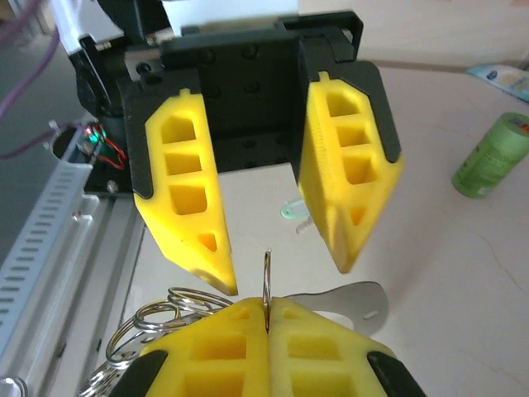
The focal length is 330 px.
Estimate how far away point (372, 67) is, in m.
0.12
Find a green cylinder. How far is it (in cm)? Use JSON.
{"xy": [504, 145], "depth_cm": 37.0}
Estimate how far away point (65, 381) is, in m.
0.27
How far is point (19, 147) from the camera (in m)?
0.43
